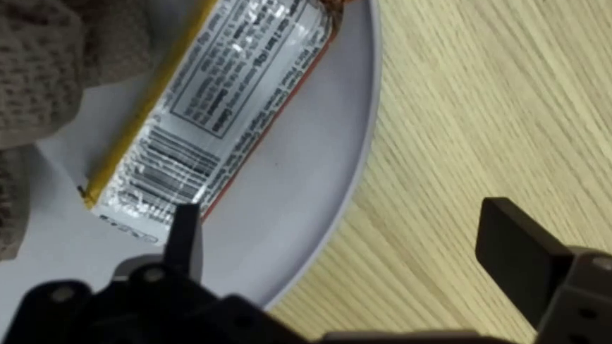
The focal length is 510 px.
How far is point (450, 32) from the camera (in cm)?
19.8
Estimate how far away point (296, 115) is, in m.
0.193
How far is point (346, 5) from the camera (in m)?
0.168
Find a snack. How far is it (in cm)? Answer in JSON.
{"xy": [253, 44], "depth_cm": 15.4}
